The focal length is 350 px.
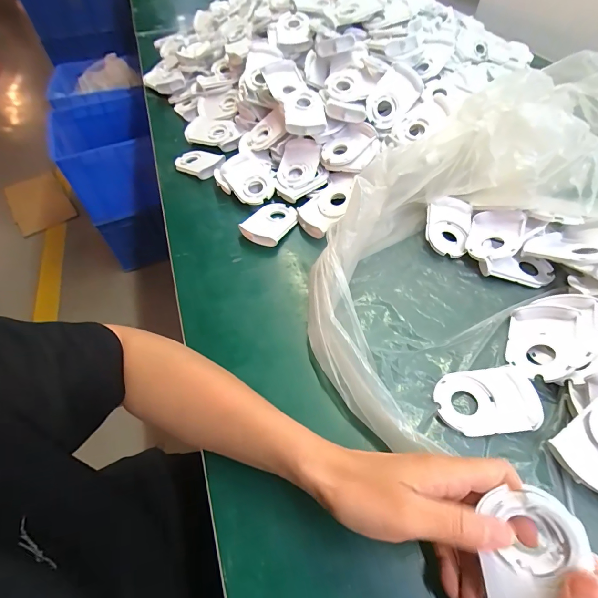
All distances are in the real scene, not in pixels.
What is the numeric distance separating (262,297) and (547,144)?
0.344 metres

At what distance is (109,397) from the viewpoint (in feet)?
0.953

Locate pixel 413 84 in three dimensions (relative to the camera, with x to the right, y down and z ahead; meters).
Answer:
(0.162, -0.302, 0.486)

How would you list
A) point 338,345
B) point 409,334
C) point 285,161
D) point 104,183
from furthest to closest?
point 104,183
point 285,161
point 409,334
point 338,345

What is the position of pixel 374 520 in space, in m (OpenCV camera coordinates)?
(0.044, 0.130, 0.203)

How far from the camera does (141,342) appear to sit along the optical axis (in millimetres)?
306

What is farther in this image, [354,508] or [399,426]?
[399,426]

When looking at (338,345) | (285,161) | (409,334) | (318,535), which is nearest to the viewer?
(318,535)

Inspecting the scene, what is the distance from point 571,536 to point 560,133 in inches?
14.19

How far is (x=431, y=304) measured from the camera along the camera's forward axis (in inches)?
15.27

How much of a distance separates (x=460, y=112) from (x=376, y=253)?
17.3 centimetres

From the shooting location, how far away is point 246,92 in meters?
0.536

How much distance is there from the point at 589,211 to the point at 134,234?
1.399m

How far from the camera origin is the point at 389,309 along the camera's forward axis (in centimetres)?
38.1

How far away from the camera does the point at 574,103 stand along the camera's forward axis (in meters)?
0.454

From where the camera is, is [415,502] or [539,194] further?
[539,194]

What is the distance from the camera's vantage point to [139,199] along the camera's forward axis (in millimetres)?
1271

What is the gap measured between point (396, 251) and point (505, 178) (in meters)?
0.142

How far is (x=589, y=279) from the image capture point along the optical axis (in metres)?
0.379

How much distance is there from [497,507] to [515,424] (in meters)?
0.114

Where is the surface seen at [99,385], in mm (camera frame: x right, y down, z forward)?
(-162, 70, 281)

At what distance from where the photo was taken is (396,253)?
434 millimetres

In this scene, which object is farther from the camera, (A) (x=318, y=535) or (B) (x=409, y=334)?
(B) (x=409, y=334)
